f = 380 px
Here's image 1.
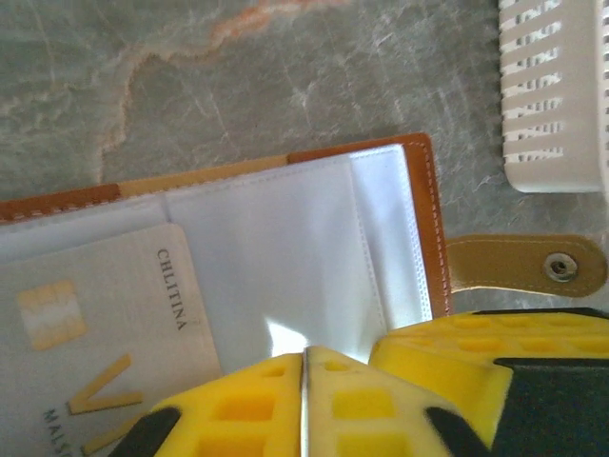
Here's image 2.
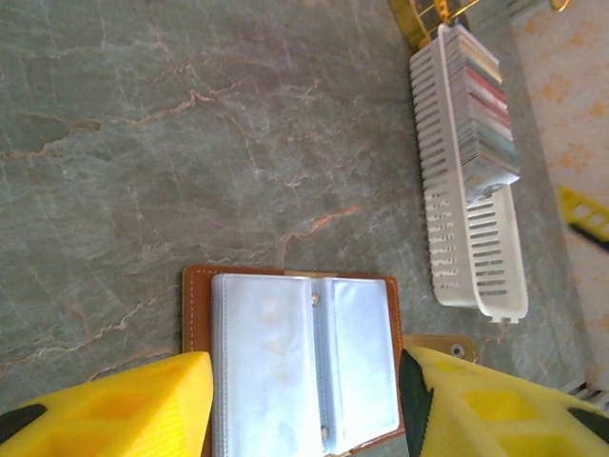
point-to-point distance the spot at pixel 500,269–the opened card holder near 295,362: 25.5 centimeters.
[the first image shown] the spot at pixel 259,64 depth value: 10.4 centimeters.
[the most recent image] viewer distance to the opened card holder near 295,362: 19.1 centimeters.
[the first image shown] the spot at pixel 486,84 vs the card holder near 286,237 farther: The spot at pixel 486,84.
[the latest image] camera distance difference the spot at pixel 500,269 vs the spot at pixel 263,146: 13.0 centimeters.
